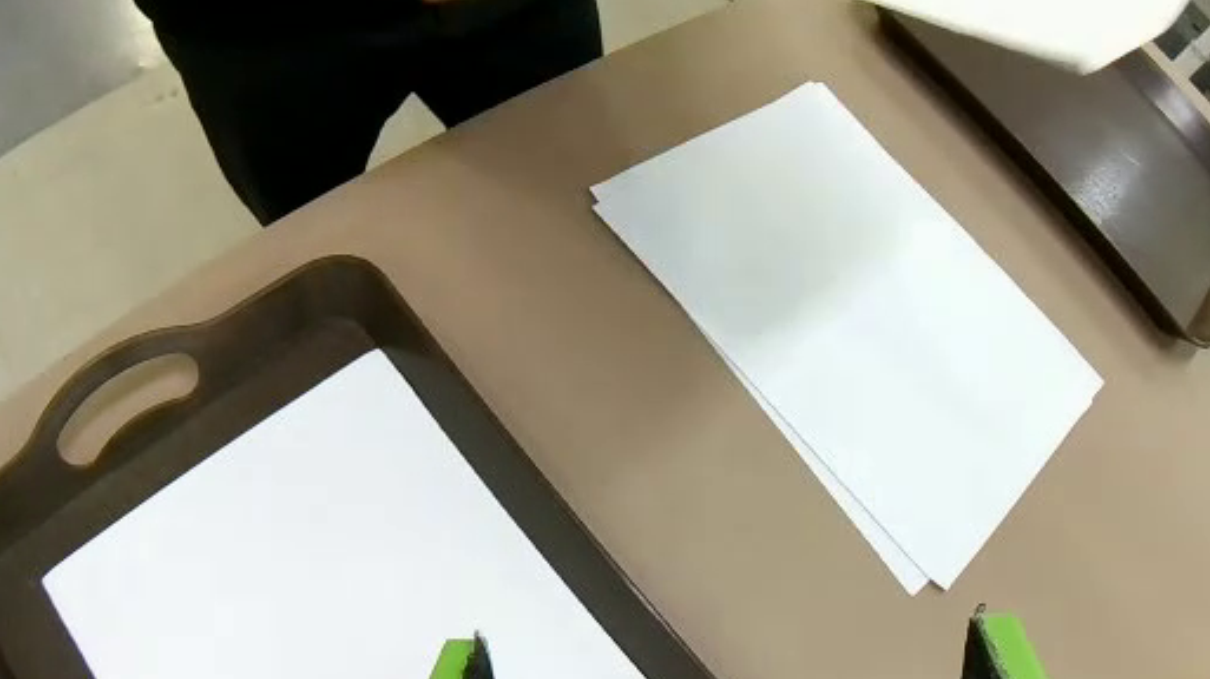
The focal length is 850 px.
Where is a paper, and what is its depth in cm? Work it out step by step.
Pixel: (930, 385)
Endpoints: (699, 138), (1024, 489)
Size in pixels = √((1024 - 699)² + (489 - 138)²) = 478 px
Real size ≈ 30.0 cm
Depth = focal length · real size / size in pixels = 850 · 30.0 / 478 = 53.3 cm
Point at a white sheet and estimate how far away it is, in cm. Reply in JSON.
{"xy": [265, 614], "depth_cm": 34.3}
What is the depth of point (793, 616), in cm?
41.9
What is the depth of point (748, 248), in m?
0.50
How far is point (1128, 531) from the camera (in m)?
0.51
